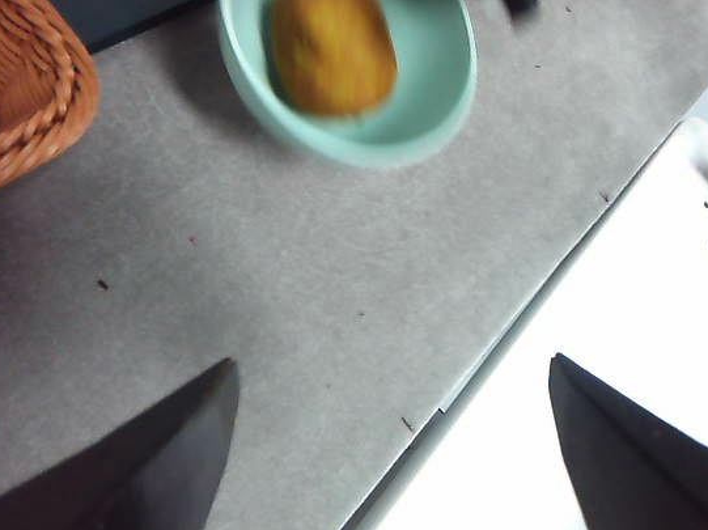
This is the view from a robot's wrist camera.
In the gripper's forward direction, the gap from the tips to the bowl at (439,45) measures 24.0 cm.
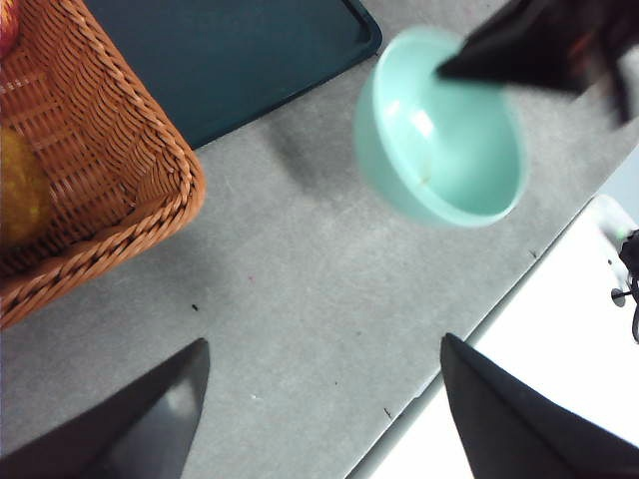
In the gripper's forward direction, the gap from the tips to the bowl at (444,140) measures 24.8 cm.
